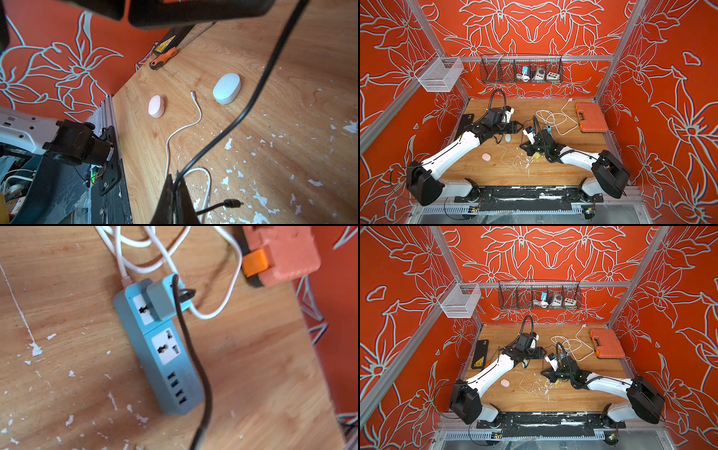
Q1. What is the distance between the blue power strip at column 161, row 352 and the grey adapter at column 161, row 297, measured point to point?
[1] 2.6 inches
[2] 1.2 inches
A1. 1

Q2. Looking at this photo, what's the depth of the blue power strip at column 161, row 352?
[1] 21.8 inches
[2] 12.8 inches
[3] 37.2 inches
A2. 2

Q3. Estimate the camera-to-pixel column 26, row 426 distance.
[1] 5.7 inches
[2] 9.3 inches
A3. 2

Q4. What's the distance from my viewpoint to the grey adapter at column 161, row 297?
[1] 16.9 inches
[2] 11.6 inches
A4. 2

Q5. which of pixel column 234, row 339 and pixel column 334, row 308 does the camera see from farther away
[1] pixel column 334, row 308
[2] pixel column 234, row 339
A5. 1

